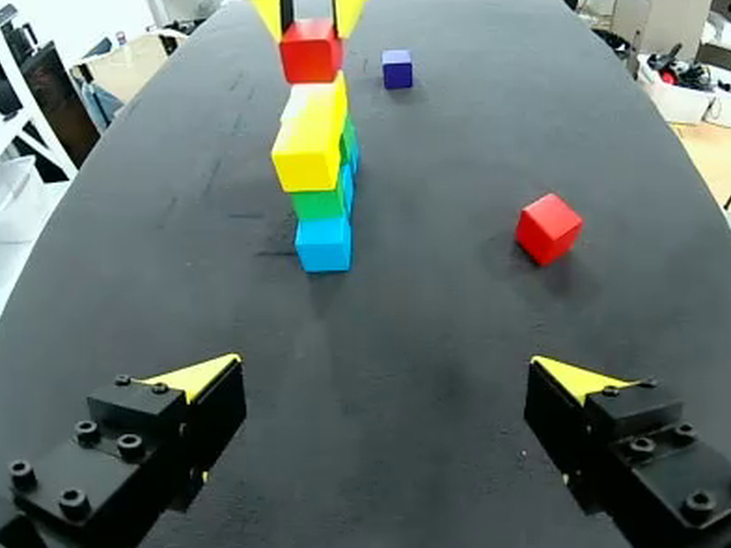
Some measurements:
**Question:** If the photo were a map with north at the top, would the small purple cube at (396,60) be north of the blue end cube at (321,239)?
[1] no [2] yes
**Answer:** [2]

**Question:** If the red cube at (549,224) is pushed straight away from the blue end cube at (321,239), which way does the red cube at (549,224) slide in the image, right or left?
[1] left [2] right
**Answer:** [2]

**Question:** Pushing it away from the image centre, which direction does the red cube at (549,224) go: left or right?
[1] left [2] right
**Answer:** [2]

